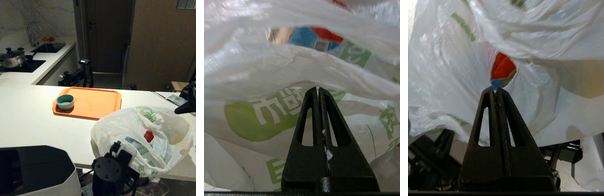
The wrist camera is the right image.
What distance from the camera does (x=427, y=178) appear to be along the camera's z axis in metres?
0.315

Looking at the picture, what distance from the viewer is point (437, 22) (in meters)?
0.219

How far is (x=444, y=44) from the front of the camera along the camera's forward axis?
0.718 ft

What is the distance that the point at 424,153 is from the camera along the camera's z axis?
315 millimetres

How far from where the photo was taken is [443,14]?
21.5 cm

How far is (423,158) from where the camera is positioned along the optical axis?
31.4cm

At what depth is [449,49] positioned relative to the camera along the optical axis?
219mm

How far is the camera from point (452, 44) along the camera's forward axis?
216 mm

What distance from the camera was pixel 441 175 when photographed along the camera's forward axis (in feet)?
1.041
